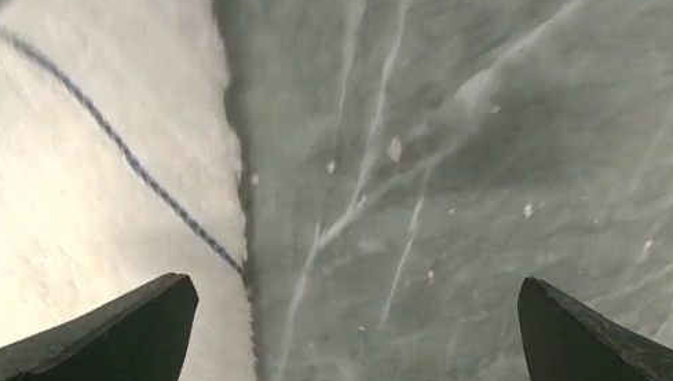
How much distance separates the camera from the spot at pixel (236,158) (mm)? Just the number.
178
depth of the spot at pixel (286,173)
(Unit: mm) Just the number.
181
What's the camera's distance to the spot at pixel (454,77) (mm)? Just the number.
174
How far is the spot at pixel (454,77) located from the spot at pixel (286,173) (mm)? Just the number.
57
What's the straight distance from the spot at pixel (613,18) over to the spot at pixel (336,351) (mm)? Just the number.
137
